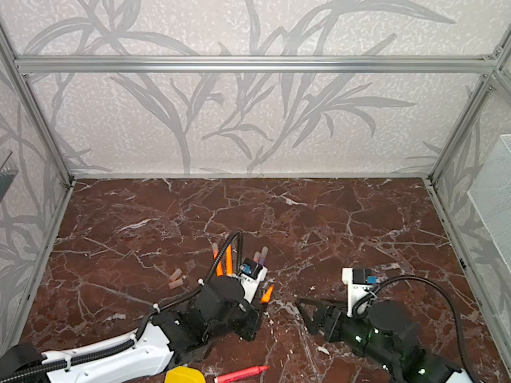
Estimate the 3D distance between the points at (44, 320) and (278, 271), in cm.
59.0
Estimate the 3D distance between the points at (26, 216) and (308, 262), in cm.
78.2
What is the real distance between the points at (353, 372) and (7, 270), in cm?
86.8
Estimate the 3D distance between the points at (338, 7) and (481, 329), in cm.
82.7
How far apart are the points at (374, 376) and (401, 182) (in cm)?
63.4
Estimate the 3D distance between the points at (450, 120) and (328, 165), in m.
0.368
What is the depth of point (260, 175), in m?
1.268
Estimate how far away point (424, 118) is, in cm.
112.5
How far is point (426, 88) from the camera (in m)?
1.049
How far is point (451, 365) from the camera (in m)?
0.598
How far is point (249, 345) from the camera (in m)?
0.888
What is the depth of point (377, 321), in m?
0.614
